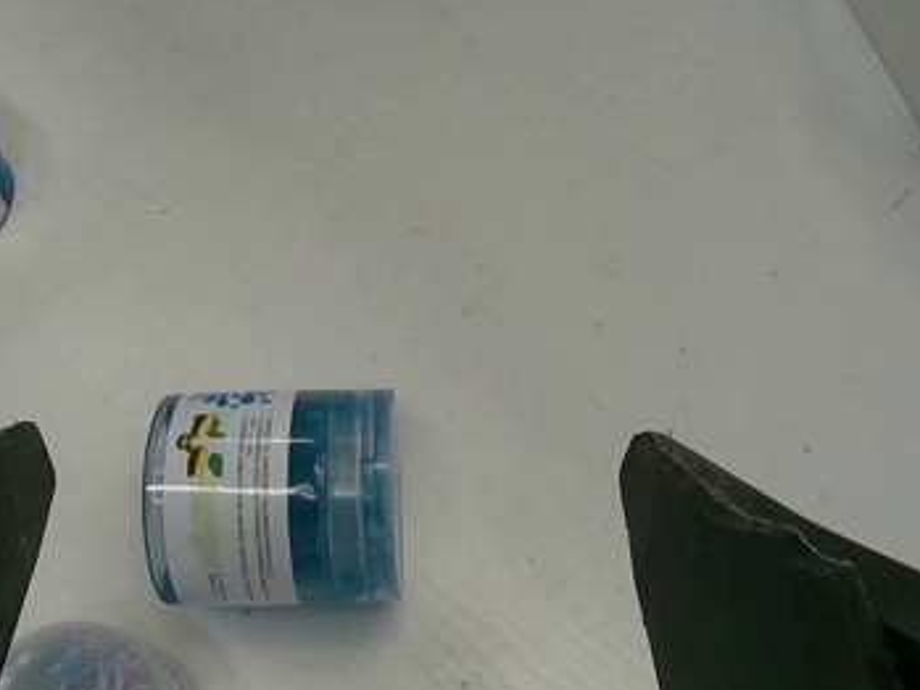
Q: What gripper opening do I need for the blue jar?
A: 7.1 centimetres
